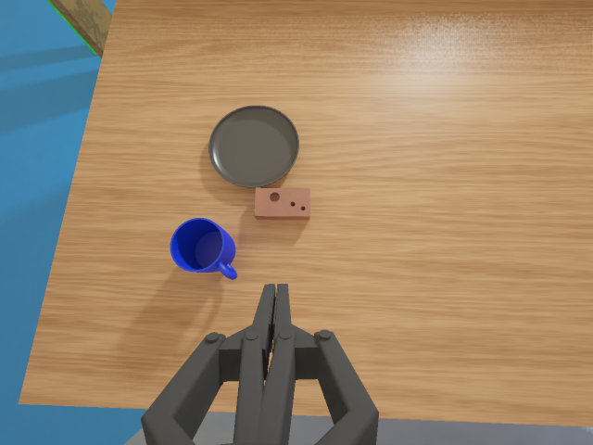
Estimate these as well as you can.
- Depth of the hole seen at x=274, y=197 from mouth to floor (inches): 0.4 inches
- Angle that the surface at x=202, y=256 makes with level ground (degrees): 0°
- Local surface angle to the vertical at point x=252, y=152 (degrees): 90°
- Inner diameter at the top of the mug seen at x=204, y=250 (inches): 2.7 inches
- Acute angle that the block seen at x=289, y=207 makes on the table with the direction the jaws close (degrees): 2°
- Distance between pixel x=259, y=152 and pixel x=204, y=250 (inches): 7.6 inches
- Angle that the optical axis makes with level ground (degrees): 76°
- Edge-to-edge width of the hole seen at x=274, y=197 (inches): 0.6 inches
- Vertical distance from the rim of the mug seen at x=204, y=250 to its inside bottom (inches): 2.7 inches
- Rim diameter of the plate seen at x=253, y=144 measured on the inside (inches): 6.0 inches
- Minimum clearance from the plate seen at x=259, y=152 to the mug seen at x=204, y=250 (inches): 3.1 inches
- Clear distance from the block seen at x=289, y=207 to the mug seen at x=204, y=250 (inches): 1.9 inches
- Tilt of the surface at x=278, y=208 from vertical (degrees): 90°
